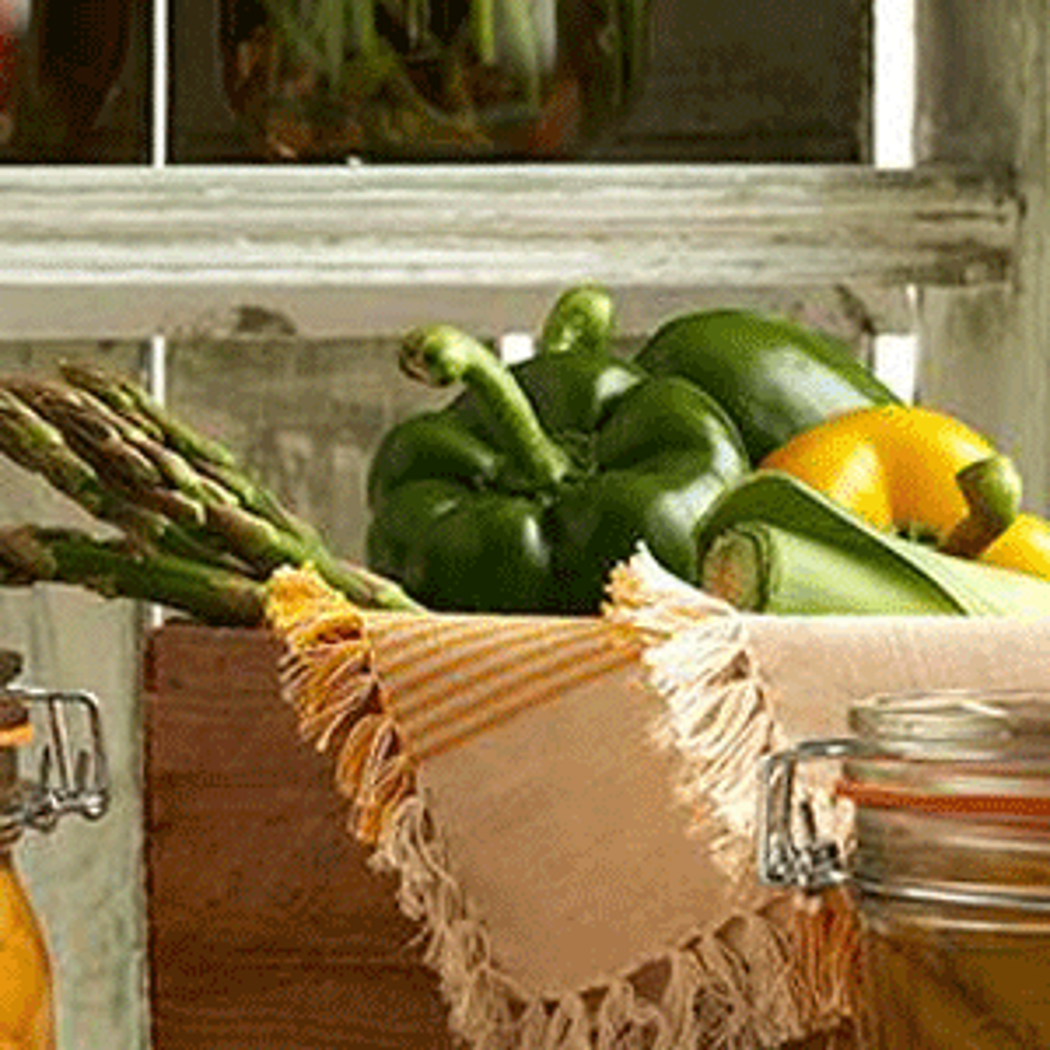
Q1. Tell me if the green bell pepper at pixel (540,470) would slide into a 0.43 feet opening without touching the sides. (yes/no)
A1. Yes.

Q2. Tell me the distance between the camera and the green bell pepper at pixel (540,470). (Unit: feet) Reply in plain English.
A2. I'd estimate 6 feet.

